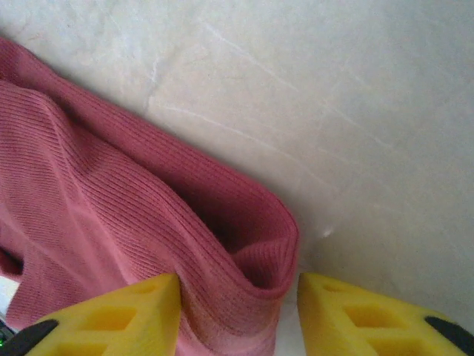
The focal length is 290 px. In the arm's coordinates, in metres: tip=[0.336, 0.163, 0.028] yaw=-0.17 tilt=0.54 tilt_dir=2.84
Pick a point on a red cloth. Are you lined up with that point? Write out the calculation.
Red cloth: pixel (111, 204)
Where the gripper would land: (238, 288)
Gap right in the image: about -0.043 m
Gap up in the image: about 0.024 m
Image right, in the arm's axes = (cos(yaw), sin(yaw)) = (cos(-0.17), sin(-0.17)) = (0.986, -0.169)
Image up, in the arm's axes = (-sin(yaw), cos(yaw)) = (0.169, 0.986)
Move = gap right * image right + gap up * image up = -0.043 * (0.986, -0.169) + 0.024 * (0.169, 0.986) = (-0.038, 0.031) m
Target = tip + move = (0.336, 0.163) + (-0.038, 0.031) = (0.298, 0.194) m
Distance to move = sqrt((-0.038)^2 + 0.031^2) = 0.049 m
Lined up (within 0.02 m)? 0.049 >= 0.02, so no
